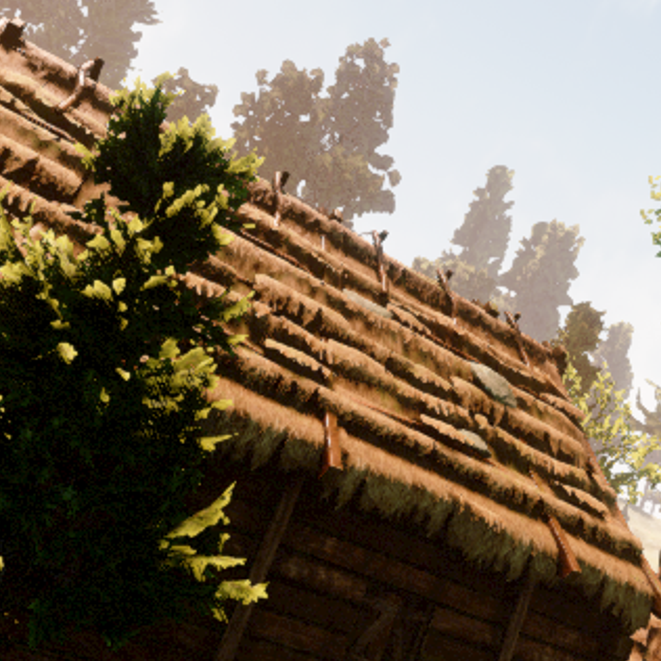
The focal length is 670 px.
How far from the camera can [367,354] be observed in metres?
10.4

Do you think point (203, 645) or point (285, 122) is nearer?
point (203, 645)

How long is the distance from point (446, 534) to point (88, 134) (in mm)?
7871

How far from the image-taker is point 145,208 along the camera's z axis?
227 inches

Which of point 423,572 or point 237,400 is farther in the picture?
point 423,572

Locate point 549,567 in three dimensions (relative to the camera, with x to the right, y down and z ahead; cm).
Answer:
(312, 338, 930)

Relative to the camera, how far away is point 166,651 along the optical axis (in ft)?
25.2

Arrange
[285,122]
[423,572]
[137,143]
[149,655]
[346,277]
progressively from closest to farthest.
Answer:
[137,143] < [149,655] < [423,572] < [346,277] < [285,122]

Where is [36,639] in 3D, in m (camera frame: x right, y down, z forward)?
(-2.10, 2.22, 4.87)

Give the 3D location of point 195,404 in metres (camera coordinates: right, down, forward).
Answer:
(-1.18, 0.66, 5.98)

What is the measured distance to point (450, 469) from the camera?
9543 mm

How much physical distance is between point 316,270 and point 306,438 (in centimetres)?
417

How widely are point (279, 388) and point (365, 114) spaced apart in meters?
76.3

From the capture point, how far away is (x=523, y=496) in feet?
32.7

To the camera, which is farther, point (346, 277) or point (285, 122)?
point (285, 122)

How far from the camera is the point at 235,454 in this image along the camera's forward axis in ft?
25.5

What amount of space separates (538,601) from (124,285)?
26.9ft

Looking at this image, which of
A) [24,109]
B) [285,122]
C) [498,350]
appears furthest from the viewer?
[285,122]

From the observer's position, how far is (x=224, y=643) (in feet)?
25.7

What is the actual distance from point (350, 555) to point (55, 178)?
244 inches

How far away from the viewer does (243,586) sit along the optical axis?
5421 mm

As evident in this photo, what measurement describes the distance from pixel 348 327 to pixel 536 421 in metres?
4.06

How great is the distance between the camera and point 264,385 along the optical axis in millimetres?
8509
